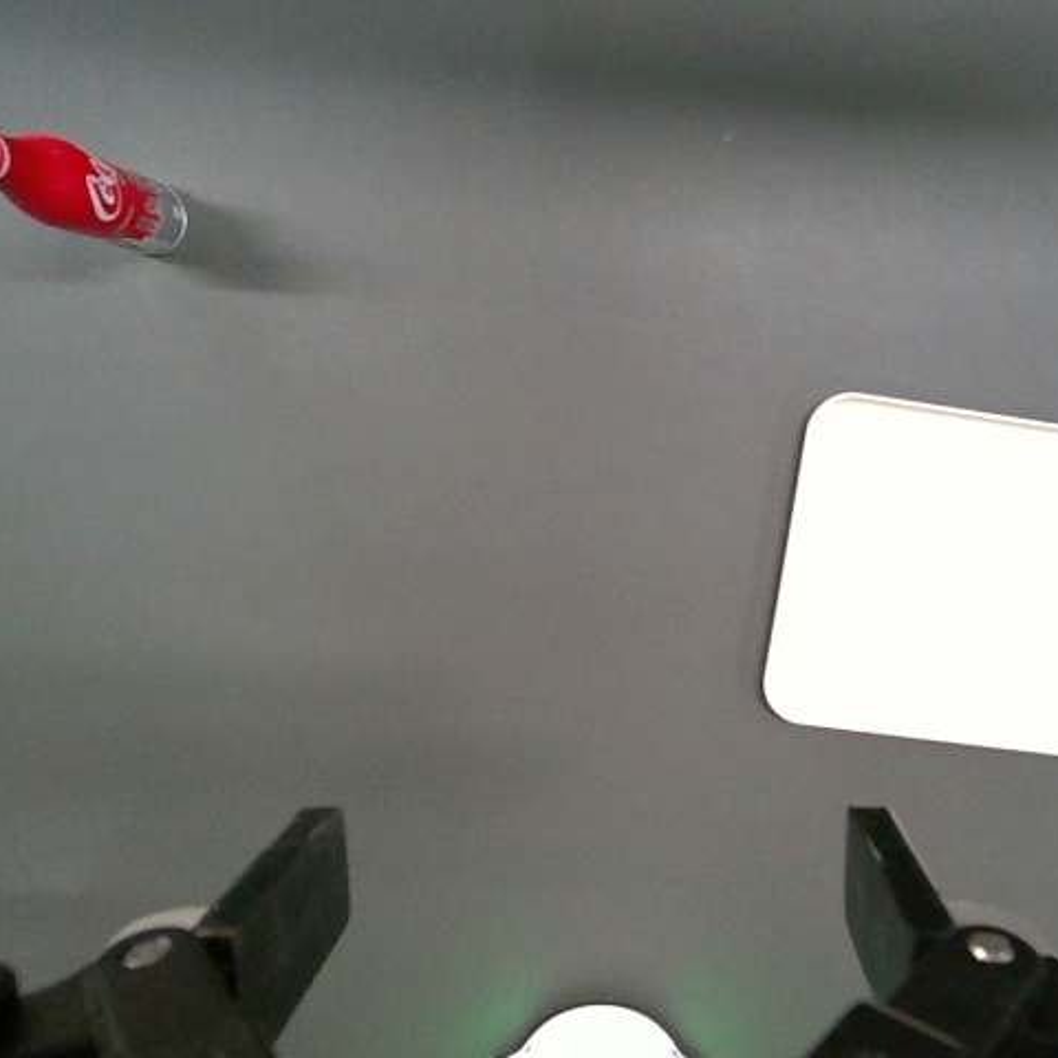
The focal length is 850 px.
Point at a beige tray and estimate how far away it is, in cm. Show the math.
Location: (1019, 576)
Endpoints: (991, 748), (1042, 421)
Size in pixels = √((1042 − 991)² + (748 − 421)²) = 331 px
Physical size ≈ 26.4 cm
Depth = focal length × physical size / size in pixels = 850 × 26.4 / 331 = 67.8 cm
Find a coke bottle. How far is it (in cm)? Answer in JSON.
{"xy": [69, 184], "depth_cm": 48.8}
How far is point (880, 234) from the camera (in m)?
0.623
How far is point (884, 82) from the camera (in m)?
0.607
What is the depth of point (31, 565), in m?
0.634
